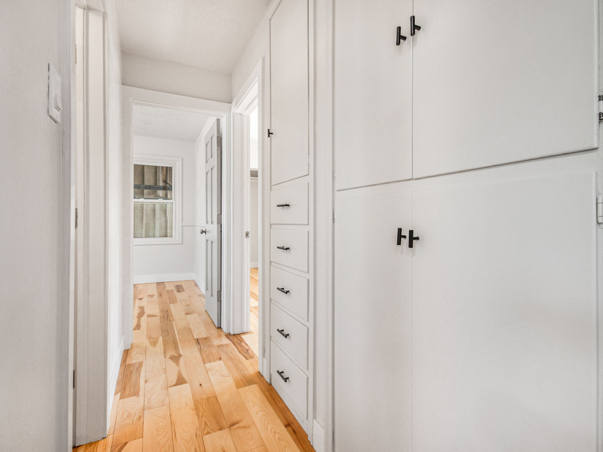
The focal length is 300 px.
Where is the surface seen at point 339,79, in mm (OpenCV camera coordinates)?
(160, -604, 1247)

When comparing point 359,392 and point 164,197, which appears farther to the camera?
point 164,197

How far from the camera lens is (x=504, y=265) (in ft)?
2.18

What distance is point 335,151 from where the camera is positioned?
128cm

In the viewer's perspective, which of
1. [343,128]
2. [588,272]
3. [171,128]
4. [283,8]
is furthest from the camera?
[171,128]

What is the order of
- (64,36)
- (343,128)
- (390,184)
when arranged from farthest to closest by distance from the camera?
(343,128), (390,184), (64,36)

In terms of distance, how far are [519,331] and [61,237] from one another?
106cm

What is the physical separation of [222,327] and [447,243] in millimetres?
2579

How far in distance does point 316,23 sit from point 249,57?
1158 millimetres

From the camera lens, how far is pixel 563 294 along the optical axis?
1.86 feet

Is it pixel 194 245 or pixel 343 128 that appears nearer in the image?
pixel 343 128

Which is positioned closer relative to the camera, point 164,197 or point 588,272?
point 588,272

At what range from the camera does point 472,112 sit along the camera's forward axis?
0.72 meters

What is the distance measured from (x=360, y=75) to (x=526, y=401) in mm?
1077

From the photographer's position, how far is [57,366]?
27.4 inches

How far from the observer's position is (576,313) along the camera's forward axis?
0.55 m

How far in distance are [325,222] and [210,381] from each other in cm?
139

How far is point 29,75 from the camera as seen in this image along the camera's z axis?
1.81ft

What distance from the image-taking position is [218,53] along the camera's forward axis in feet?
8.35

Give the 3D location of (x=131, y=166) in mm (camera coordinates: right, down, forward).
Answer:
(-1438, -504, 2590)

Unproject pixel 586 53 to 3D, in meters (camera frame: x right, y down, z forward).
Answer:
(0.51, -0.30, 0.53)

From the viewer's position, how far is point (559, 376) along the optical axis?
1.88 feet

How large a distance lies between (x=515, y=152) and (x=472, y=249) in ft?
0.78
